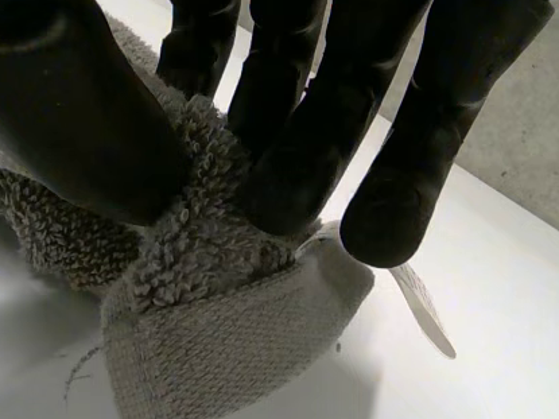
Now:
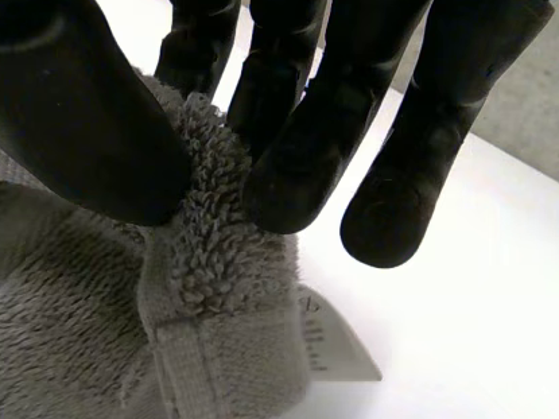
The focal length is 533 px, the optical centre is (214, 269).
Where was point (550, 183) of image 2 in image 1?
[460, 171]
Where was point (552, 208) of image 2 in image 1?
[462, 190]
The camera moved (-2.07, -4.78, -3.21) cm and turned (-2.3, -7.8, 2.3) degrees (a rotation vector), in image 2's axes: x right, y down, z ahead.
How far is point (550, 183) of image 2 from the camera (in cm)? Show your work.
In image 1: (460, 171)
Lens distortion: small
With the camera's turn undone = (460, 171) rotated by (2.3, 7.8, -2.3) degrees = (552, 128)
Parallax in y = 128 - 183 = -55 px
Pixels from centre = 128 - 269 = -141 px
Depth = (focal length · move down - pixels from centre · move ahead) / parallax = (533 · (-4.78) - (-141) · (-3.21)) / (-55) = (-2547.74 - 452.61) / (-55) = -3000.35 / (-55) = 54.6 cm
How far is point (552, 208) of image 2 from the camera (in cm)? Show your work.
In image 1: (462, 190)
Lens distortion: small
With the camera's turn undone = (462, 190) rotated by (2.3, 7.8, -2.3) degrees = (555, 149)
Parallax in y = 149 - 208 = -59 px
Pixels from centre = 149 - 269 = -120 px
Depth = (focal length · move down - pixels from centre · move ahead) / parallax = (533 · (-4.78) - (-120) · (-3.21)) / (-59) = (-2547.74 - 385.2) / (-59) = -2932.94 / (-59) = 49.7 cm
